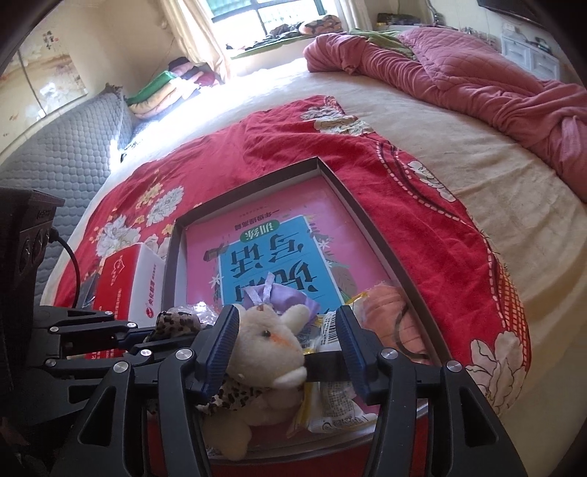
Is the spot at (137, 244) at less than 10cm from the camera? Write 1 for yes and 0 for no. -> 0
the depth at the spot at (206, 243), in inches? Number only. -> 11.1
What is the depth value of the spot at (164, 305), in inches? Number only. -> 8.2
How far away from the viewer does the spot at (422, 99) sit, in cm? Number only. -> 40.3
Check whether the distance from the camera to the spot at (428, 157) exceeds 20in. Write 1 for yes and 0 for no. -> 0
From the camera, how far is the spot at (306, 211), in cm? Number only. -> 26.6
